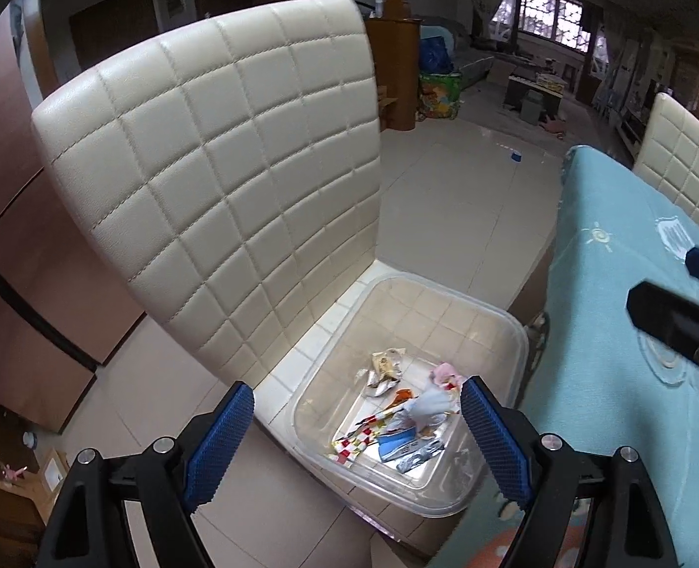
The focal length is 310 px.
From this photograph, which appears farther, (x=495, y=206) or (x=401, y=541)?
(x=495, y=206)

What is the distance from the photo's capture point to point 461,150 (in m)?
1.851

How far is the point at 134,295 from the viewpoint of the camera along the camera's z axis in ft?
0.751

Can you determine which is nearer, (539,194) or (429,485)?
(429,485)

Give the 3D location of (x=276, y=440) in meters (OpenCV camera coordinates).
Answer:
(-0.125, 0.262, 0.453)

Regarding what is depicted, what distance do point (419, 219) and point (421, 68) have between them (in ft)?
5.316

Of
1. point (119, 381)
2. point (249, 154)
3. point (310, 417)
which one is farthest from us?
point (119, 381)

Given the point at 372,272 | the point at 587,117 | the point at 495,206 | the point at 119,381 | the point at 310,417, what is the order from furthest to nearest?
the point at 587,117 > the point at 495,206 > the point at 119,381 > the point at 372,272 > the point at 310,417

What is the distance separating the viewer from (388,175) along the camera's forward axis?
1651 millimetres

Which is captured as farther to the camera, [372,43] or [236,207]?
[372,43]

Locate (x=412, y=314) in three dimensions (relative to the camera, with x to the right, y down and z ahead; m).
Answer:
(0.095, 0.045, 0.449)

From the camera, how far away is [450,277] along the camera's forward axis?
3.909ft

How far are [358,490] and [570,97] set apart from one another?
5.990 meters

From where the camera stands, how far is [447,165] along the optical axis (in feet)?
5.638

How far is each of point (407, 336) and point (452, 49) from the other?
8.977 feet

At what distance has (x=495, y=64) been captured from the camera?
3.257m

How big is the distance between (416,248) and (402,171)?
2.063 ft

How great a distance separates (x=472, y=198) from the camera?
1.512 metres

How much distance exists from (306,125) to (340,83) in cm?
7.3

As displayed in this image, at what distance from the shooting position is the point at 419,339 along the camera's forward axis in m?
0.475

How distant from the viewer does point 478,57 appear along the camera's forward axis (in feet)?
9.562

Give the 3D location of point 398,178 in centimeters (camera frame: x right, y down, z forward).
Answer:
(27.2, -59.4, 162.5)

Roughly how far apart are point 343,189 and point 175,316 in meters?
0.279
